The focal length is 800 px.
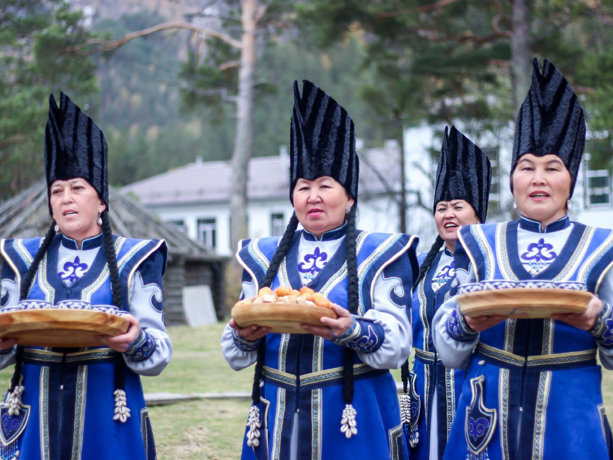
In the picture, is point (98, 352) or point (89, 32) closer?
point (98, 352)

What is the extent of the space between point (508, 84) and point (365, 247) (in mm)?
20579

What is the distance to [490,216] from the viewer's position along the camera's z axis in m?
24.3

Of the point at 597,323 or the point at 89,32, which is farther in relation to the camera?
the point at 89,32

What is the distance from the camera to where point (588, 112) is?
1763cm

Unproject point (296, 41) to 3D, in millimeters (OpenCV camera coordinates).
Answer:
(-279, -5412, 23014)

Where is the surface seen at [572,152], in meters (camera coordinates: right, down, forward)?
(1.18, -0.34, 3.58)

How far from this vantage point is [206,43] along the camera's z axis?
79.8 feet

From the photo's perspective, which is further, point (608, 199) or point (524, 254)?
point (608, 199)

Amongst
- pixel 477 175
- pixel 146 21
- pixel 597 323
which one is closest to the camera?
pixel 597 323

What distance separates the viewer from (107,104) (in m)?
62.9

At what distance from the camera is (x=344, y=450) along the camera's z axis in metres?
3.36

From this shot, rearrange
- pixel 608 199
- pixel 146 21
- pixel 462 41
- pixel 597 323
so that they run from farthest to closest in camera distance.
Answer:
pixel 146 21 > pixel 608 199 > pixel 462 41 > pixel 597 323

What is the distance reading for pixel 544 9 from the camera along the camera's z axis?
1820cm

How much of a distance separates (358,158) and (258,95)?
2180 centimetres

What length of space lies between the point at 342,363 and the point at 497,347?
2.21 feet

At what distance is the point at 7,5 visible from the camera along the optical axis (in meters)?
29.3

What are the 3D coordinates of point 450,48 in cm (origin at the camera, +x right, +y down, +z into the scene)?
(371, -467, 2062)

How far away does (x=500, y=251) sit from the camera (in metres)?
3.51

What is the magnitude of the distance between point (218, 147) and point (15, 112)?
2960 centimetres

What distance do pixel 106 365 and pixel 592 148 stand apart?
1671cm

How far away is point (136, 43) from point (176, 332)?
42.6 metres

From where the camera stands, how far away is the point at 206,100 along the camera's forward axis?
2477 cm
